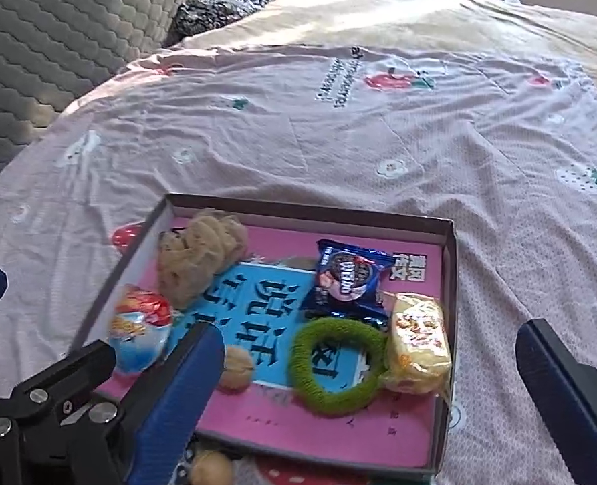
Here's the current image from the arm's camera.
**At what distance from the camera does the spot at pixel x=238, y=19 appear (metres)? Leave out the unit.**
1.097

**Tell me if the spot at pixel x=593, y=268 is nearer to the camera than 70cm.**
Yes.

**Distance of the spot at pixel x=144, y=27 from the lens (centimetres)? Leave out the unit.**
97.6

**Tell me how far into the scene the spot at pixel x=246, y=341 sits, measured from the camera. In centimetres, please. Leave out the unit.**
33.3

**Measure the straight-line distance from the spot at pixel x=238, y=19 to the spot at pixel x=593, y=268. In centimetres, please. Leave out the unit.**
114.8

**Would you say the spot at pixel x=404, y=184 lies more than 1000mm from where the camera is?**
No.

